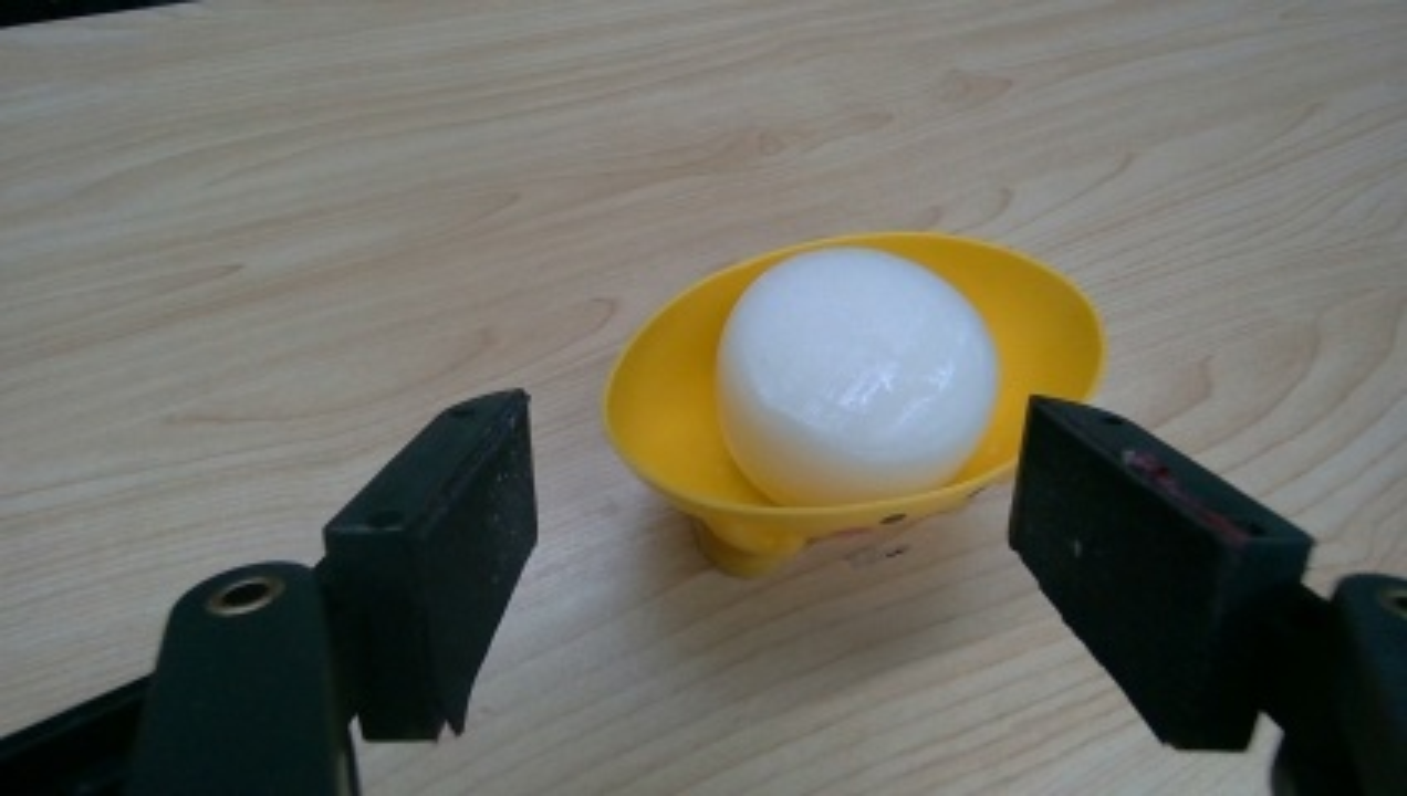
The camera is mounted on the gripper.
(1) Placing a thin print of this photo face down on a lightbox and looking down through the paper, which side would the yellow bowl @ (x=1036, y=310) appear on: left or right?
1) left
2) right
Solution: 1) left
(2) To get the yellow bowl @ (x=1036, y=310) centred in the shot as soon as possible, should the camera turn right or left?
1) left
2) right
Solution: 2) right
